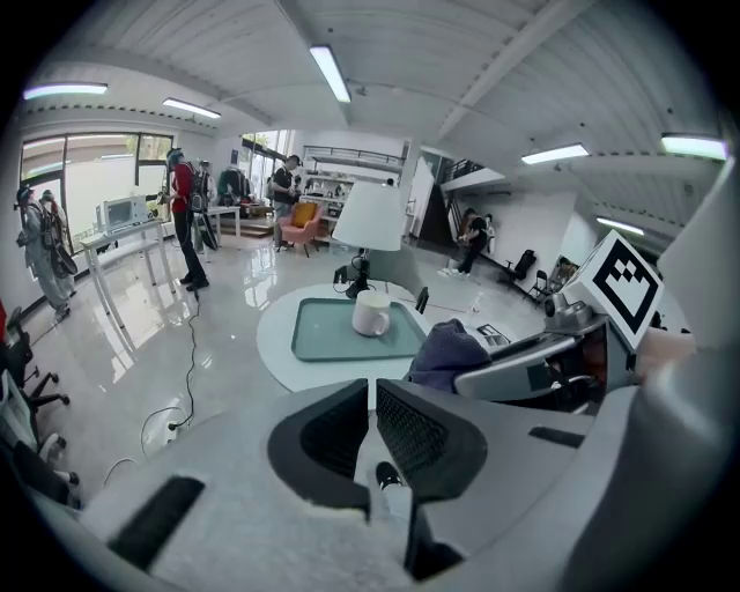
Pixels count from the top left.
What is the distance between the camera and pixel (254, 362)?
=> Maybe 959 millimetres.
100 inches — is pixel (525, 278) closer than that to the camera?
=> nope
